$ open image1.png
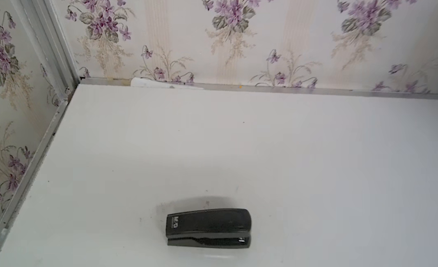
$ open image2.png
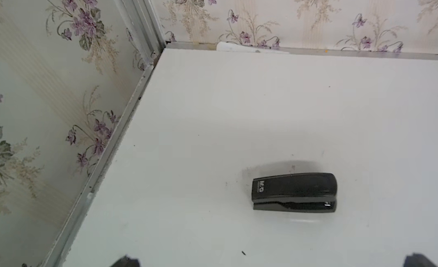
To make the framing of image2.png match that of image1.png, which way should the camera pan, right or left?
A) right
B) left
A
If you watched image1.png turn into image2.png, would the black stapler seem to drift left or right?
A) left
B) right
B
